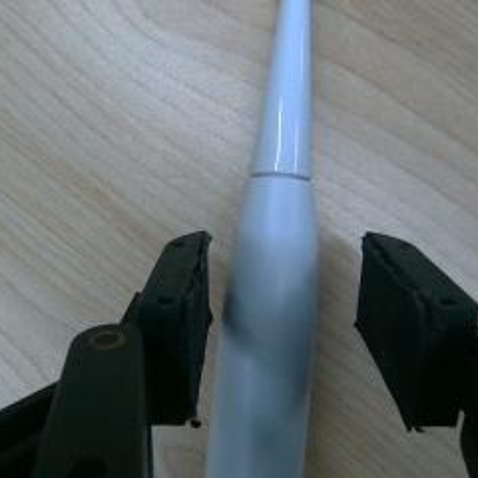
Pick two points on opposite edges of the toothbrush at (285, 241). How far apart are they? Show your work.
Actual span ≈ 1.7 cm
Edge pixels: (236, 237), (317, 244)
Span in the image = √((317 - 236)² + (244 - 237)²) = 81 px
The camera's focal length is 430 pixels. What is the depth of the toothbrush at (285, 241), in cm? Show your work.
Distance from the camera = focal length · actual span / span in the image = 430 · 1.7 / 81 = 9.0 cm
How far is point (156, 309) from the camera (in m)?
0.07
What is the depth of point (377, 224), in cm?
12.1
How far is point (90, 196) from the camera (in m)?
0.12
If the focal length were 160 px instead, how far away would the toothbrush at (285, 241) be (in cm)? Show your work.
Distance from the camera = focal length · actual span / span in the image = 160 · 1.7 / 81 = 3.4 cm
